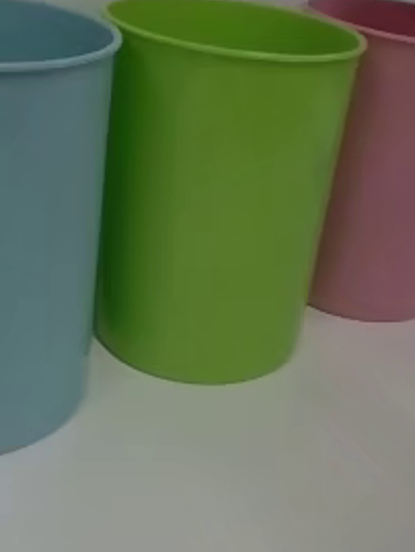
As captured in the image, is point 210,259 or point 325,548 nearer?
point 325,548

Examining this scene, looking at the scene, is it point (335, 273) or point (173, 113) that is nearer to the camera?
point (173, 113)

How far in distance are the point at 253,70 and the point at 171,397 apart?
0.660ft

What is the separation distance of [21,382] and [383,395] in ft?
0.739

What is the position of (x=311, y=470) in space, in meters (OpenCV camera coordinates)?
(0.057, 0.106, 0.442)

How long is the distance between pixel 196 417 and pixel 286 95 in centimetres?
19.3

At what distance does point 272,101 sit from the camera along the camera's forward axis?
427mm

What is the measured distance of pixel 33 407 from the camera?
0.436 m

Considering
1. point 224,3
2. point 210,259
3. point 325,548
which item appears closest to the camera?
point 325,548

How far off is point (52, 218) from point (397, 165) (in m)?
0.252

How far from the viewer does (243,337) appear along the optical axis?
1.634 feet

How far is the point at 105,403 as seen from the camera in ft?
1.584

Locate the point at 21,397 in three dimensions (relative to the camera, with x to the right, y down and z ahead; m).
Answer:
(-0.095, 0.062, 0.428)

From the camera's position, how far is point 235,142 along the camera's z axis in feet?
1.433

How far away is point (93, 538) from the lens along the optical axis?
389 millimetres

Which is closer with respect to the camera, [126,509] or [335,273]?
[126,509]

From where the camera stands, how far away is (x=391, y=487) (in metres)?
0.433

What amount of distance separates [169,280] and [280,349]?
9.3 cm

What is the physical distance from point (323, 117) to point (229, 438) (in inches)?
7.46

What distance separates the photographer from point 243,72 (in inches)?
16.43

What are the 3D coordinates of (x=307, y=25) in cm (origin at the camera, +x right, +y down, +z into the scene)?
(6.5, -16.4, 51.5)

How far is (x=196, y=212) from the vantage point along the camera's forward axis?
457mm

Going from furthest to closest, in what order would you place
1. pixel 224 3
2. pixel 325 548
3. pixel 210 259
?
pixel 224 3 → pixel 210 259 → pixel 325 548
